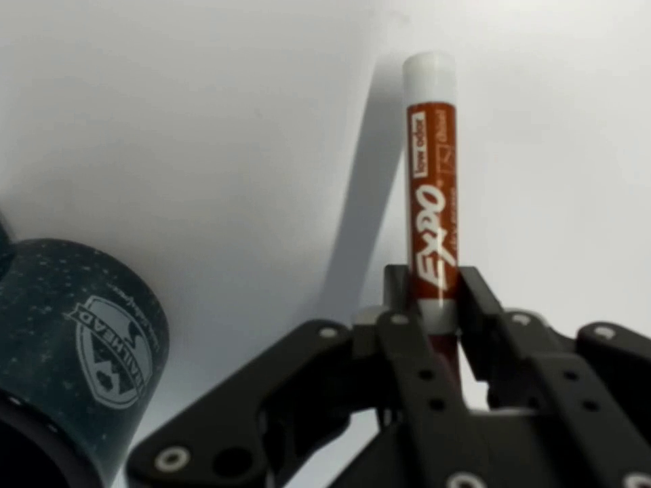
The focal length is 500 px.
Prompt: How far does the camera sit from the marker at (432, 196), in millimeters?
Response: 162 mm

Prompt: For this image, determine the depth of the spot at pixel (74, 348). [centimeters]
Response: 17 cm

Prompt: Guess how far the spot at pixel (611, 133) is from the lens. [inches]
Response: 8 in

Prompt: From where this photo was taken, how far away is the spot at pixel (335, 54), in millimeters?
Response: 190 mm

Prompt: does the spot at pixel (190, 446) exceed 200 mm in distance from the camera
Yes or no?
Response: No

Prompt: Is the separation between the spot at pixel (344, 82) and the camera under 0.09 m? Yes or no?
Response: No

